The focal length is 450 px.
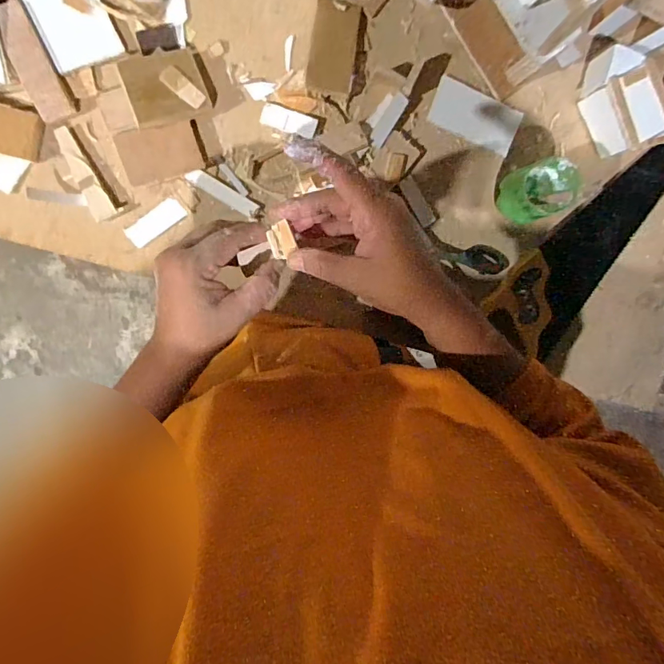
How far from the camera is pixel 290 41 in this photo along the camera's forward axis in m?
0.467

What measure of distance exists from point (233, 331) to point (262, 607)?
0.196 meters

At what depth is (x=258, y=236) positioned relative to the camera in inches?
13.61

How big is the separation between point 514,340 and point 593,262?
0.449ft

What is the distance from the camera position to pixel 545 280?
0.514 metres

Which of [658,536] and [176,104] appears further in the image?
[176,104]

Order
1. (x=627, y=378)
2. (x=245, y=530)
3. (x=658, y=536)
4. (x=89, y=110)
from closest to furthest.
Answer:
(x=245, y=530) → (x=658, y=536) → (x=89, y=110) → (x=627, y=378)

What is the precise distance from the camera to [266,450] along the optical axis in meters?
0.284

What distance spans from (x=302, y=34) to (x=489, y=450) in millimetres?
445

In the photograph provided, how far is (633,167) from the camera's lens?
20.10 inches

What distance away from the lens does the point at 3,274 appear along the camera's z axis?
124.0cm

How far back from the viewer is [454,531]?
23.6 cm

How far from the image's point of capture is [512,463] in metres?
0.275

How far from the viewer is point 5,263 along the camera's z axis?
1.235 metres

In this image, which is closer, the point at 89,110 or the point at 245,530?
the point at 245,530

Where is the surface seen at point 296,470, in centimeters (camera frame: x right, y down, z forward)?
(-2.2, 8.4, 27.3)

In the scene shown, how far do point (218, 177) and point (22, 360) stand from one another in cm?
114.1

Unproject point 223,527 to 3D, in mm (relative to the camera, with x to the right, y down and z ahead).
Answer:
(-56, 101, 233)

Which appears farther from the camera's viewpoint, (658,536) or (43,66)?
(43,66)

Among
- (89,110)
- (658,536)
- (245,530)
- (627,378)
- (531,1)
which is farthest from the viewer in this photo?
(627,378)

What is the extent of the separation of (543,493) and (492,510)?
36mm

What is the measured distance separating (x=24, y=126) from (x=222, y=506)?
1.412ft

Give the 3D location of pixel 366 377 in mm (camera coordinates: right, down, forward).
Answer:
(27, 35, 347)
